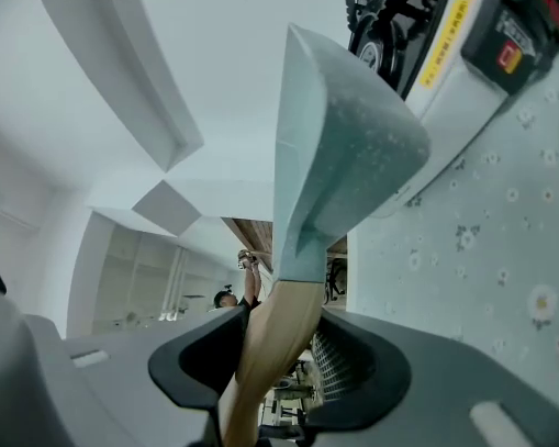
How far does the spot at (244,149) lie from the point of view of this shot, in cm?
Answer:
The spot at (244,149) sits 65.2 cm from the camera.
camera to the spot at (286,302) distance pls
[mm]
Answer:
The depth of the spot at (286,302) is 79 mm.
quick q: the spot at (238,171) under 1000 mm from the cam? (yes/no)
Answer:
yes
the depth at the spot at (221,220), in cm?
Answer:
From the viewpoint of this photo, the spot at (221,220) is 123.4 cm away.
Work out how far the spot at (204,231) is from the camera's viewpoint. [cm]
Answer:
From where the picture was taken, the spot at (204,231) is about 156.5 cm away.
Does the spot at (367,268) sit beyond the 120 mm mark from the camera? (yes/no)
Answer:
yes
